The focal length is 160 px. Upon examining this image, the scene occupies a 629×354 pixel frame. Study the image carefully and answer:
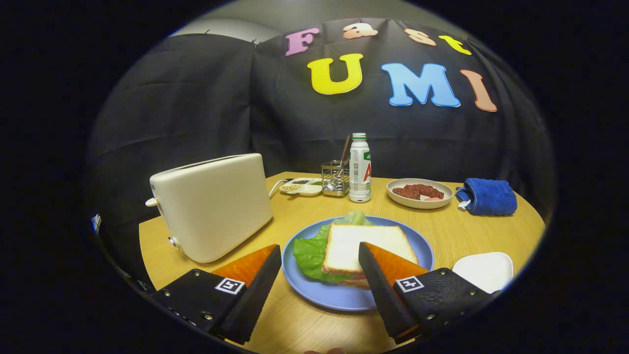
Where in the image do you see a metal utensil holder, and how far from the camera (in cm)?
(335, 178), 49.9 cm

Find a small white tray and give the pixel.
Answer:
[484, 270]

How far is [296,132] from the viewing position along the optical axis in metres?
0.860

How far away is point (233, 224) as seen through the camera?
23.7 cm

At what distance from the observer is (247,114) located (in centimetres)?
93.9

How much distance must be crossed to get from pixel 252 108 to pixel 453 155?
4.081 feet

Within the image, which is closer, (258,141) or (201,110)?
(201,110)

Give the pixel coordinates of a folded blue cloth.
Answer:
[489,196]

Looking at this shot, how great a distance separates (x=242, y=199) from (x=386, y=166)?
63.9 centimetres

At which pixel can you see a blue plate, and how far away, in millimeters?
(422, 250), 177 millimeters

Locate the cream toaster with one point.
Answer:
(214, 206)

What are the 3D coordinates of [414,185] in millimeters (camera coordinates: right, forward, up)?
(322, 478, -8)

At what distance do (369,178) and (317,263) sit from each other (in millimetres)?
316

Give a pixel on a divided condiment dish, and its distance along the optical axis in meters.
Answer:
(302, 186), 0.566 meters

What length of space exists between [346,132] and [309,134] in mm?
203

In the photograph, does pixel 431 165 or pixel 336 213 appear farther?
pixel 431 165

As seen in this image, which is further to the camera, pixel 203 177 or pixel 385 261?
pixel 203 177

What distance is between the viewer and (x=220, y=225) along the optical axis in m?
0.212

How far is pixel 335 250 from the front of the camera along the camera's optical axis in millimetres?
163

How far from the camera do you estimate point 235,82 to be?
769mm

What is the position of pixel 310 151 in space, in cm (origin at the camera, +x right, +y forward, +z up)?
(-5.2, 85.7, 19.8)

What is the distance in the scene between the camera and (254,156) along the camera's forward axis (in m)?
0.280

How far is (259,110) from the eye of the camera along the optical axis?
0.928m
